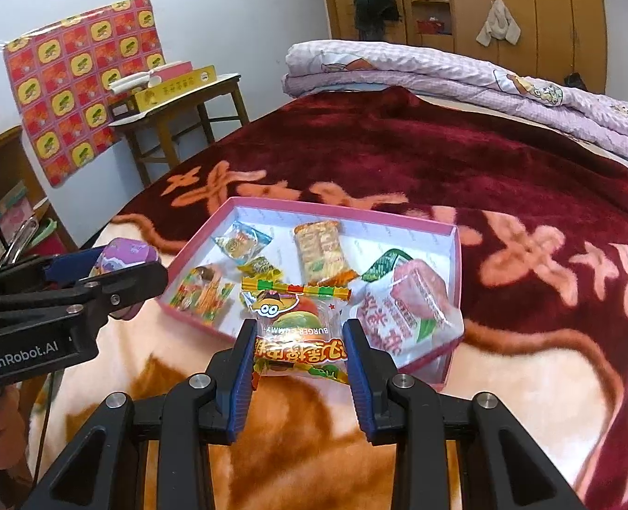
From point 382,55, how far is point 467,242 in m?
0.886

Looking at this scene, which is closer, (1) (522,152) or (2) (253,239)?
(2) (253,239)

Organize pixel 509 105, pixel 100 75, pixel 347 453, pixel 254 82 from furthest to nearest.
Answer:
1. pixel 254 82
2. pixel 100 75
3. pixel 509 105
4. pixel 347 453

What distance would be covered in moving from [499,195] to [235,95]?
1412 millimetres

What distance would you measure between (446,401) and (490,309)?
204mm

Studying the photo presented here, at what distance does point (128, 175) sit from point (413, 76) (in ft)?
4.605

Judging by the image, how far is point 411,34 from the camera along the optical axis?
223.2cm

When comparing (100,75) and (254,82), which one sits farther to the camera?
(254,82)

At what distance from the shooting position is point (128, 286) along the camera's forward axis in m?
0.113

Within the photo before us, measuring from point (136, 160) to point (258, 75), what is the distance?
127.1 cm

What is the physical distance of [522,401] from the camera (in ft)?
0.539

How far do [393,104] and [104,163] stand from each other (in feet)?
4.316

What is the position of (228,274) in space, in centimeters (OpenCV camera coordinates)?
(-9.4, 2.2, 30.5)

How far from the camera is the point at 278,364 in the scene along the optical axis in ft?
0.357

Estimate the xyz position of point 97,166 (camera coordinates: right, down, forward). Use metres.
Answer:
(-1.048, -0.429, 1.049)

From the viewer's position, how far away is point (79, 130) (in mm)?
898

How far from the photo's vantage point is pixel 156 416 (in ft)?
0.208

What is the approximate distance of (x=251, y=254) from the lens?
31.2 cm

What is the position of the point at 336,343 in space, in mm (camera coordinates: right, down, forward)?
(9, 36, 111)

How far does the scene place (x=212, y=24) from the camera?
4.420ft

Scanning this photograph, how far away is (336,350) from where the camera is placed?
0.109m

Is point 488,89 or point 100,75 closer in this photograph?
point 488,89

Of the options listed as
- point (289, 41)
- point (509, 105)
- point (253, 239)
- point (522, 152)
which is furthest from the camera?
point (289, 41)
